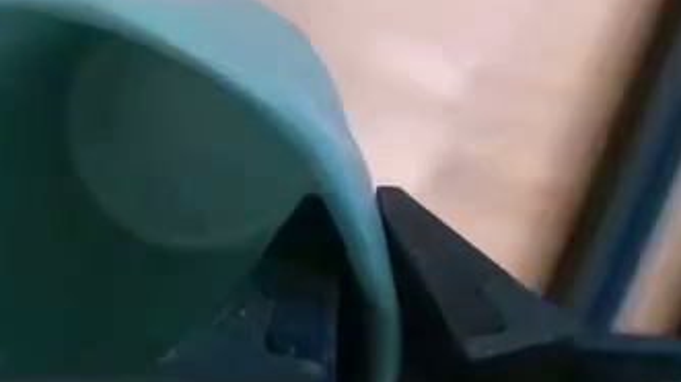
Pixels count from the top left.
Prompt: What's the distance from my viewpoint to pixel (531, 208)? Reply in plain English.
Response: That's 8.9 inches.

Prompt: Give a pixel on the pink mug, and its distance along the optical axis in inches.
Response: There isn't a pink mug in this view.

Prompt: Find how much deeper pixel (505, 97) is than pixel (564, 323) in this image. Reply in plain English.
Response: Around 5.6 inches, I think.

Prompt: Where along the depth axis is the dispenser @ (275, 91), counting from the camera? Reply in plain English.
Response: No dispenser in view, so I can't say.

